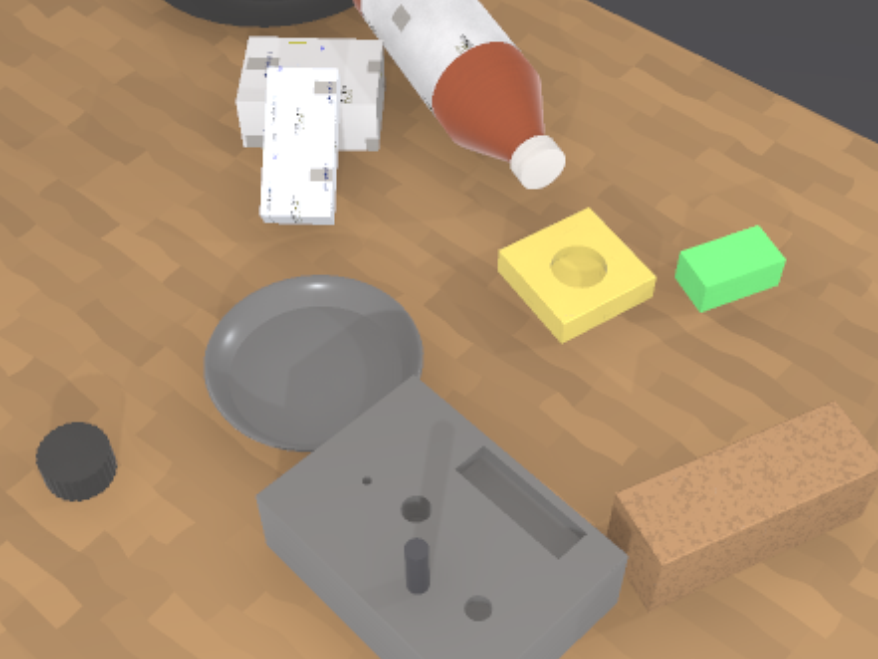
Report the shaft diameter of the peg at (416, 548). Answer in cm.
1.1
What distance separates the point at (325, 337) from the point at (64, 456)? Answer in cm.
15.4
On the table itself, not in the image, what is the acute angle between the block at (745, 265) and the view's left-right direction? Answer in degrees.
23
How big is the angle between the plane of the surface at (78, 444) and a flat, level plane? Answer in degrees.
0
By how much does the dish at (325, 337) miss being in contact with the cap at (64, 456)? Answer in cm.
5.6
